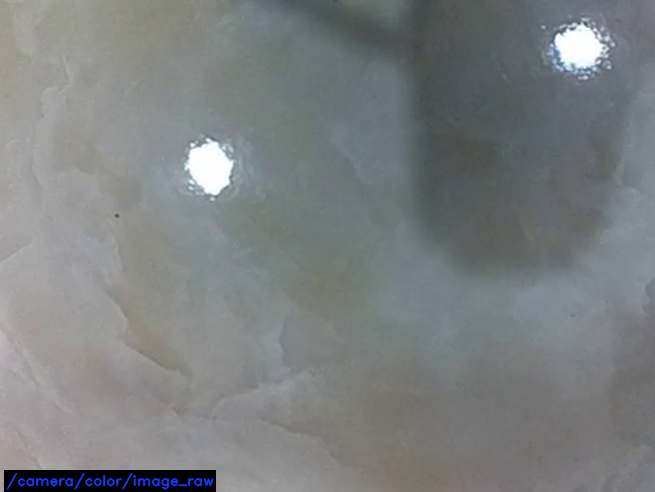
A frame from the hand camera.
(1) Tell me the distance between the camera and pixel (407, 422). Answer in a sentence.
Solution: I'd say 107 millimeters.
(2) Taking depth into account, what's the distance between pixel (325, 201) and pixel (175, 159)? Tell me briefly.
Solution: Approximately 29 millimeters.
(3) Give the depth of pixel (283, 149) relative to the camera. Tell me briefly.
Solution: Around 100 millimeters.
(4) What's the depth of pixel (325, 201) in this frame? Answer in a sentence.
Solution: It's 101 millimeters away.
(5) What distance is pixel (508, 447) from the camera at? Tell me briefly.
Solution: Close to 107 millimeters.
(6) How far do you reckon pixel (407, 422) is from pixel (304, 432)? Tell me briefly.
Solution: Around 21 millimeters, point to point.
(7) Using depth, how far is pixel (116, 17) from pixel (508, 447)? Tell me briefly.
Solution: Estimated: 118 millimeters.
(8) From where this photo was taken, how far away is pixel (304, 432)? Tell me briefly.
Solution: 109 millimeters.
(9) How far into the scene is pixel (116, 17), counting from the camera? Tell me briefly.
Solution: Maybe 98 millimeters.
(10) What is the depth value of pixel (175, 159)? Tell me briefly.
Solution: About 101 millimeters.
